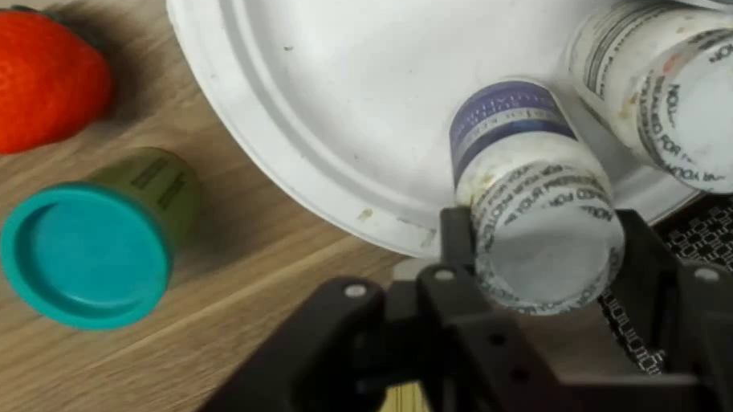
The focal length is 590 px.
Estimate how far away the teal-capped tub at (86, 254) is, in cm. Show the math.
Physical size ~ 5.0 cm
Edge pixels: (82, 181), (140, 320)
Apparent size = sqrt((140 - 82)**2 + (320 - 181)**2) = 151 px
Distance from the camera = focal length * physical size / apparent size = 590 * 5.0 / 151 = 19.5 cm
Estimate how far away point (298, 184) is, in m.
0.216
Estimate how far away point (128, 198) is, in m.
0.184
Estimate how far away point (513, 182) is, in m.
0.156
